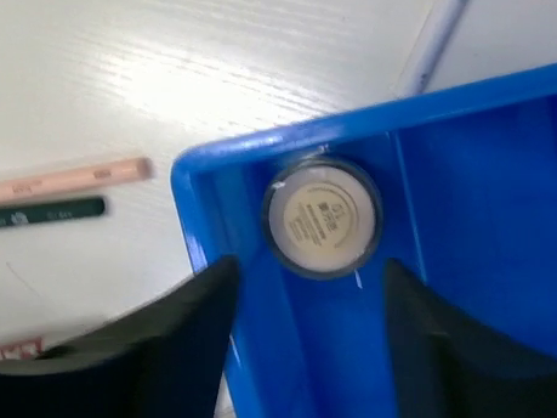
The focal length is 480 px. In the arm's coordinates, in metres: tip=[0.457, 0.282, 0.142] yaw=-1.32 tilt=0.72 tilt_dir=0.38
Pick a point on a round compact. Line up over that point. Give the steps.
Round compact: at (320, 218)
Spot straight below the gripper: (337, 216)
Error right in the picture ≈ -0.009 m
Error up in the picture ≈ -0.002 m
Picture right, in the arm's axes = (cos(yaw), sin(yaw)) = (cos(-1.32), sin(-1.32)) = (0.248, -0.969)
Picture up, in the arm's axes = (-sin(yaw), cos(yaw)) = (0.969, 0.248)
Move = error right × picture right + error up × picture up = -0.009 × (0.248, -0.969) + (-0.002) × (0.969, 0.248) = (-0.004, 0.008) m
Goal = tip + move = (0.457, 0.282) + (-0.004, 0.008) = (0.453, 0.290) m
Distance to move = √((-0.004)² + 0.008²) = 0.009 m
Lined up already (within 0.02 m)? 0.009 < 0.02, so yes
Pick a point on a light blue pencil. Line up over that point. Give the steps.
Light blue pencil: at (449, 3)
Spot straight below the gripper: (337, 216)
Error right in the picture ≈ 0.054 m
Error up in the picture ≈ 0.106 m
Picture right, in the arm's axes = (cos(yaw), sin(yaw)) = (cos(-1.32), sin(-1.32)) = (0.248, -0.969)
Picture up, in the arm's axes = (-sin(yaw), cos(yaw)) = (0.969, 0.248)
Move = error right × picture right + error up × picture up = 0.054 × (0.248, -0.969) + 0.106 × (0.969, 0.248) = (0.116, -0.026) m
Goal = tip + move = (0.457, 0.282) + (0.116, -0.026) = (0.573, 0.256) m
Distance to move = √(0.116² + (-0.026)²) = 0.119 m
Lined up already (within 0.02 m)? 0.119 ≥ 0.02, so no
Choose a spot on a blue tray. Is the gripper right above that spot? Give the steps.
Blue tray: at (511, 221)
Spot straight below the gripper: (337, 216)
Error right in the picture ≈ 0.091 m
Error up in the picture ≈ -0.007 m
Picture right, in the arm's axes = (cos(yaw), sin(yaw)) = (cos(-1.32), sin(-1.32)) = (0.248, -0.969)
Picture up, in the arm's axes = (-sin(yaw), cos(yaw)) = (0.969, 0.248)
Move = error right × picture right + error up × picture up = 0.091 × (0.248, -0.969) + (-0.007) × (0.969, 0.248) = (0.016, -0.090) m
Goal = tip + move = (0.457, 0.282) + (0.016, -0.090) = (0.473, 0.192) m
Distance to move = √(0.016² + (-0.090)²) = 0.091 m
Lined up (within 0.02 m)? 0.091 ≥ 0.02, so no
